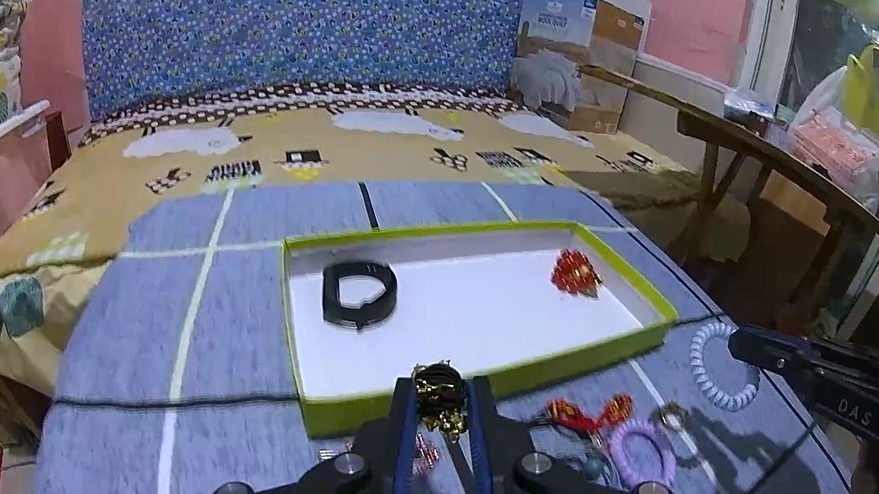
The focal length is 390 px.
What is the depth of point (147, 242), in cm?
29.2
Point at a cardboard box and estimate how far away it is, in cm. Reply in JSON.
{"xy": [566, 31], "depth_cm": 108.8}
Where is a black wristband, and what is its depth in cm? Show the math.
Pixel: (378, 308)
Opposite edges: (322, 294), (396, 296)
Apparent size = √((396 − 322)² + (296 − 294)²) = 74 px
Actual size ≈ 5.0 cm
Depth = focal length × actual size ÷ apparent size = 390 × 5.0 ÷ 74 = 26.4 cm
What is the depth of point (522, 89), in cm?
138.8
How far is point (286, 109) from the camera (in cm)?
96.4
